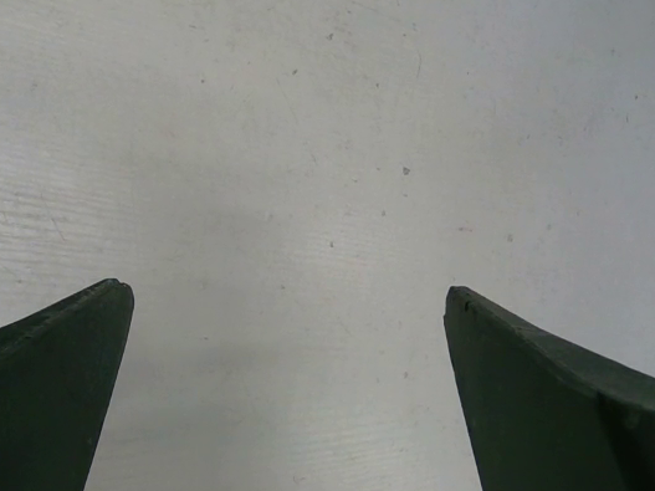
Query: Depth-wise, how much farther is pixel (515,158) than pixel (67,351) (inches)?
Result: 10 inches
Query: depth of pixel (146,461)
I need it in inches.
Result: 9 inches
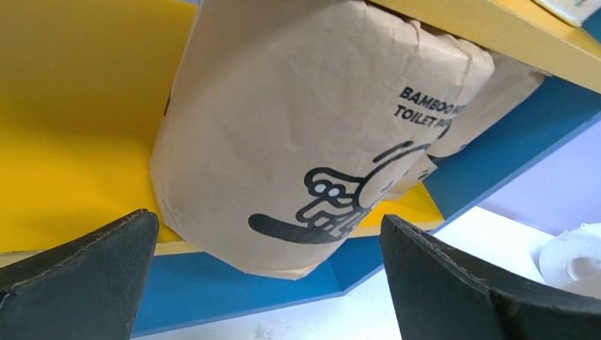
Query: Depth-wise, how much farther is pixel (512,188) than pixel (476,334) (inches)?
Result: 21 inches
Query: depth of pixel (132,267)
I need it in inches.
Result: 5 inches
